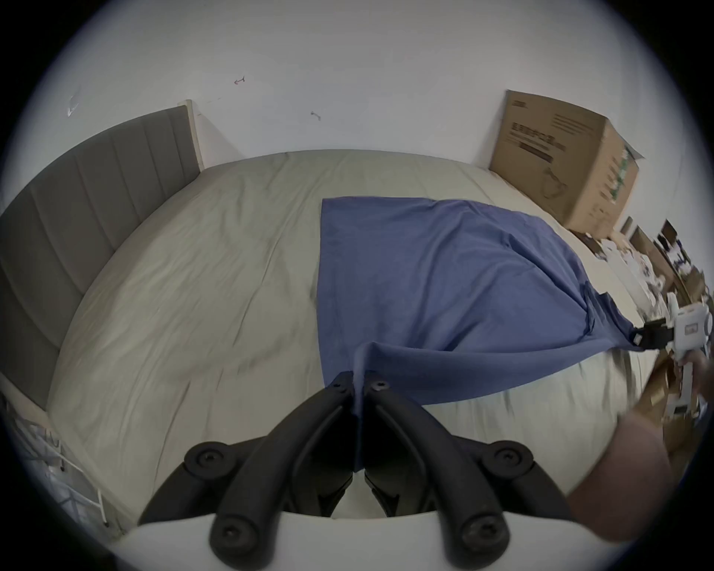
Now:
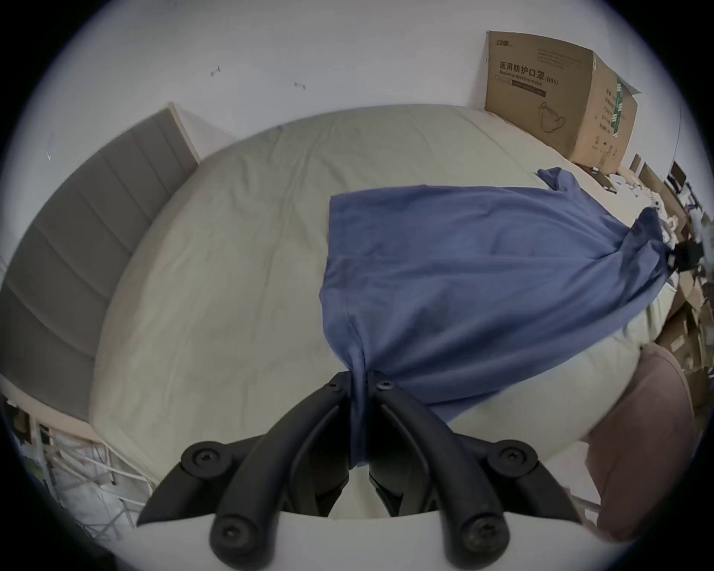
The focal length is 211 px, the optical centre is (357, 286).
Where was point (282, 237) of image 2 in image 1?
[263, 281]
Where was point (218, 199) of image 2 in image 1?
[209, 218]
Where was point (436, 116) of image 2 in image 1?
[440, 171]
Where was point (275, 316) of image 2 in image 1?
[242, 370]
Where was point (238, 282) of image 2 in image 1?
[211, 320]
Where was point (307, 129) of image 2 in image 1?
[312, 163]
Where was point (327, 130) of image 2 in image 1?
[332, 168]
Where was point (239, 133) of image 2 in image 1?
[247, 151]
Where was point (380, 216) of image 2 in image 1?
[369, 279]
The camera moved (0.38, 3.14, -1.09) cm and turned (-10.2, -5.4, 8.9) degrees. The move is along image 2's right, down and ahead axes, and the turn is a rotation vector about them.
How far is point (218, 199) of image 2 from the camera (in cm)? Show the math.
In image 1: (209, 218)
Lens distortion: too large to triangulate
Estimated depth ≈ 39.1 cm
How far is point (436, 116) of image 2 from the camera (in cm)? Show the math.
In image 1: (440, 171)
Lens distortion: too large to triangulate
Estimated depth ≈ 56.7 cm
